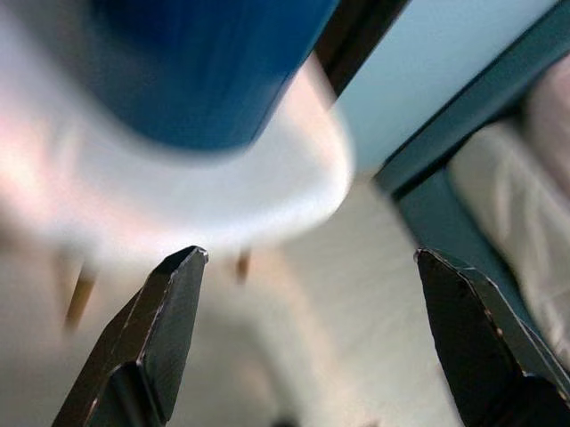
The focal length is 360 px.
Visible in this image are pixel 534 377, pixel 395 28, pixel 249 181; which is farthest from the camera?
pixel 395 28

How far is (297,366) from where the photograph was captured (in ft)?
2.72

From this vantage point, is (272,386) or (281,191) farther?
(272,386)

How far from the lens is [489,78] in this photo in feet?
2.84

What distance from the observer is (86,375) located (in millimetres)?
66

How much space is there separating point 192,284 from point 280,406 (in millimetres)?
786

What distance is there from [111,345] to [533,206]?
3.266 ft

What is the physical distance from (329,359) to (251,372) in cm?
19.6

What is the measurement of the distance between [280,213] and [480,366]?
1.307ft

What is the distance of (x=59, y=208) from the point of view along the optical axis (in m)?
0.37

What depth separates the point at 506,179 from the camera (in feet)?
2.91

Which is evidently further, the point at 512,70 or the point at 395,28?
the point at 512,70

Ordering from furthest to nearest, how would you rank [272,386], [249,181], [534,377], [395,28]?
[272,386] → [395,28] → [249,181] → [534,377]

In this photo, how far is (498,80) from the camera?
0.85 m

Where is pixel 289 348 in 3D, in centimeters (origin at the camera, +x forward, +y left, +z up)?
(84.2, -0.8, -31.7)

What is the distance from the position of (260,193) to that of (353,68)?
0.31m

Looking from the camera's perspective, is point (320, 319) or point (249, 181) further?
point (320, 319)

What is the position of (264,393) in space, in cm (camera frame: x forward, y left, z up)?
(77.6, 4.6, -39.1)

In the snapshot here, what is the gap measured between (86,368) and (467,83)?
3.428 feet

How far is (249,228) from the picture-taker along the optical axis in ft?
1.45

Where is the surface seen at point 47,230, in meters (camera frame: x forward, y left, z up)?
(0.354, 0.232, -0.019)

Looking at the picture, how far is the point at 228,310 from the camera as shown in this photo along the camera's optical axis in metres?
0.83

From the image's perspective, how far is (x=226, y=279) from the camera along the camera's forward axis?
874 mm
